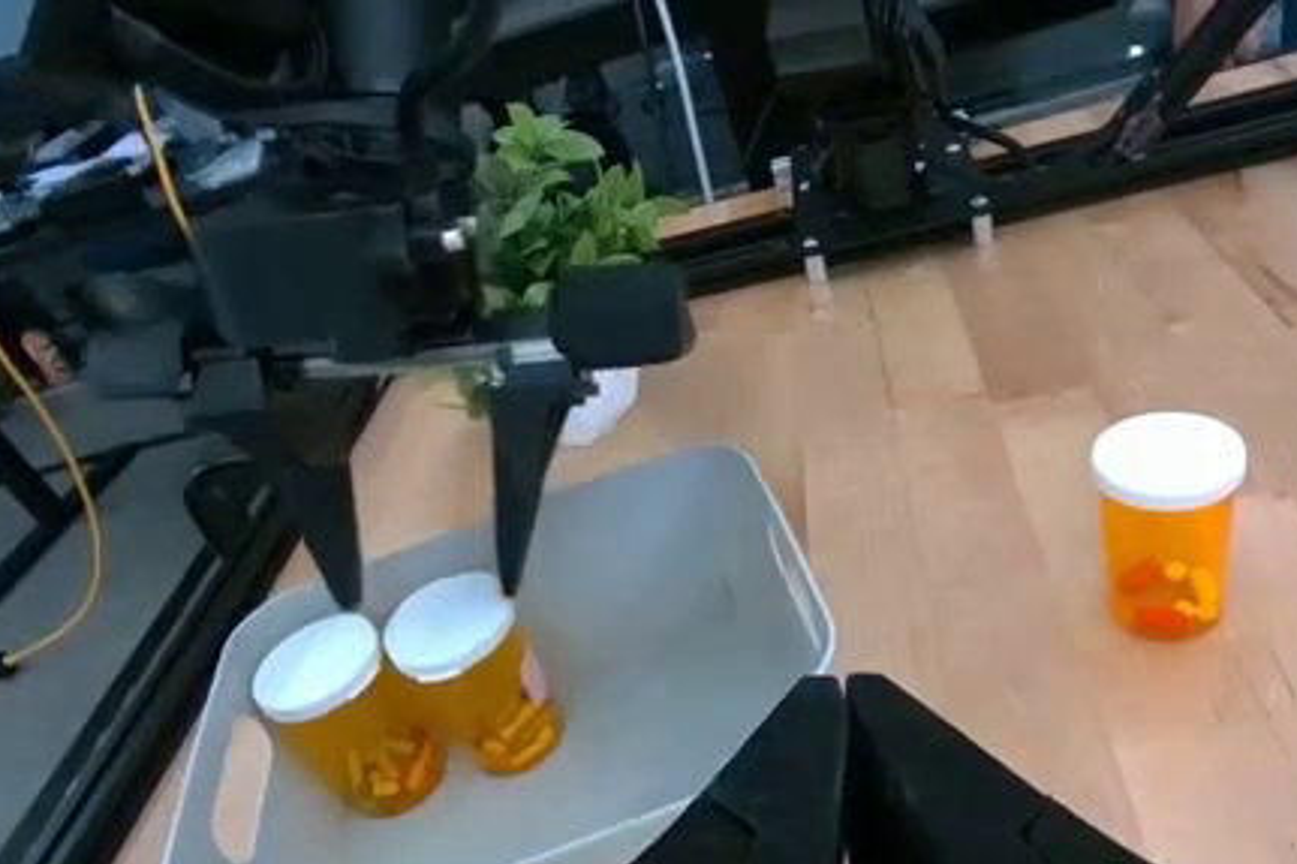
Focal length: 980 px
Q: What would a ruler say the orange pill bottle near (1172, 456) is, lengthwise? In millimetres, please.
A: 75 mm
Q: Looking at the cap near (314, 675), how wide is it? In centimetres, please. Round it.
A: 5 cm
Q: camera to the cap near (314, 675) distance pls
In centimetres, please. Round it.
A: 33 cm
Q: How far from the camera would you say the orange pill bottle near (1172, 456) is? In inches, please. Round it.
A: 12 in
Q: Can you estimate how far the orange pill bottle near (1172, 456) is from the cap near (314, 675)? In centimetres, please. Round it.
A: 29 cm
